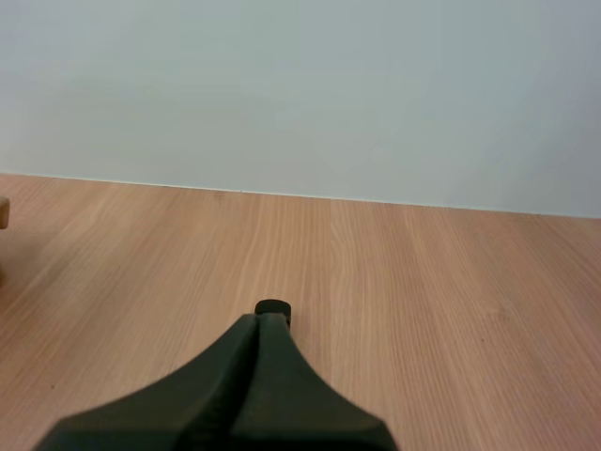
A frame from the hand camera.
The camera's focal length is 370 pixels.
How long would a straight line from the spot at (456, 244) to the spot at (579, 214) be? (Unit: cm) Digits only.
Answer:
18.1
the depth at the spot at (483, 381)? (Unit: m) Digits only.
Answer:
0.245
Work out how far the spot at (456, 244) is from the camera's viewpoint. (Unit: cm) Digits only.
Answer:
37.1
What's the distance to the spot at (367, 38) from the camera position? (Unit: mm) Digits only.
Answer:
330
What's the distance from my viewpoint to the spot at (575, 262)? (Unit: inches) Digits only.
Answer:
14.1
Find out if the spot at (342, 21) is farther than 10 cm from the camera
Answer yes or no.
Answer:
Yes.
